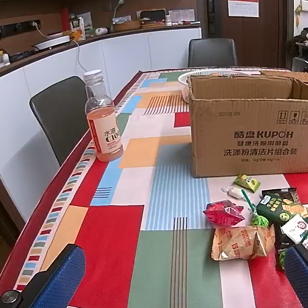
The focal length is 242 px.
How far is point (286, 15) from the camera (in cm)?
192.8
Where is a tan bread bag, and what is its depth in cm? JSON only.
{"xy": [240, 242], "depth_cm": 27.7}
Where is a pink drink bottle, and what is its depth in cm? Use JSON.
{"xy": [104, 119], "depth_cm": 45.4}
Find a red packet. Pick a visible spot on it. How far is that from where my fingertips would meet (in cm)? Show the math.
Where the fingertips would meet: pixel (184, 240), depth ~ 13.1 cm
Red packet: pixel (224, 213), depth ~ 31.5 cm
Forward = object depth - fingertip depth = 31.5 - 13.1 = 18.4 cm
Right of the fingertips ~ 5.2 cm
Down from the fingertips ~ 1.3 cm
Distance = sqrt(forward**2 + right**2 + down**2) = sqrt(18.4**2 + 5.2**2 + 1.3**2) = 19.2 cm
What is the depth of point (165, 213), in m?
0.370
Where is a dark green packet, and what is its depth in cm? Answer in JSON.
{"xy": [282, 211], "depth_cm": 31.8}
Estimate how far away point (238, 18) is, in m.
2.088
